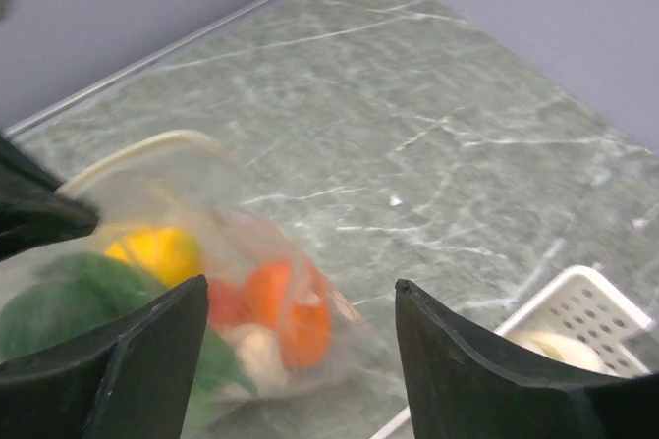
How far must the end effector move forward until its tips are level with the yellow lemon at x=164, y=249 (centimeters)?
7.0cm
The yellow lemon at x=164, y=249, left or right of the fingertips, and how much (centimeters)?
left 8.2cm
